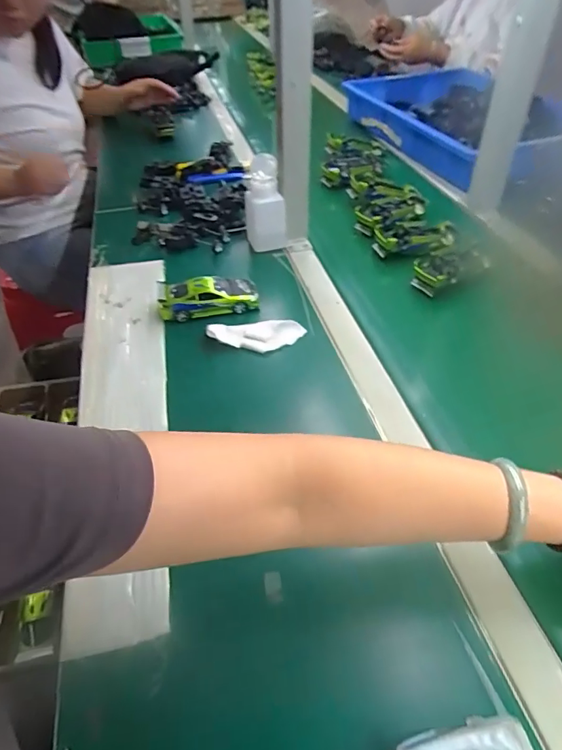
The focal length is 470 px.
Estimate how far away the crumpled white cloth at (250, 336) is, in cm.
58.2
